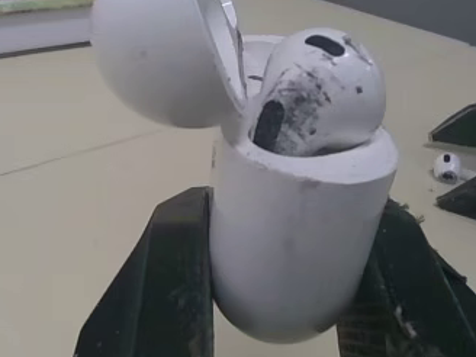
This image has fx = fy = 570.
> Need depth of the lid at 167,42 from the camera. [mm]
58 mm
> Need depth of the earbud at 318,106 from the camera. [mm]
62 mm
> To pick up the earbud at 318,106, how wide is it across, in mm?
14 mm
